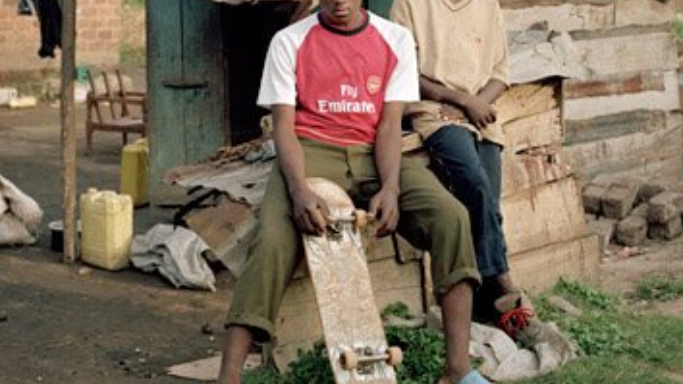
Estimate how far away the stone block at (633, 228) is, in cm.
946.9
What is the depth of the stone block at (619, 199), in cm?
998.4
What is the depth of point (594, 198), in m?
10.078
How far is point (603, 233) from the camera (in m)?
9.602
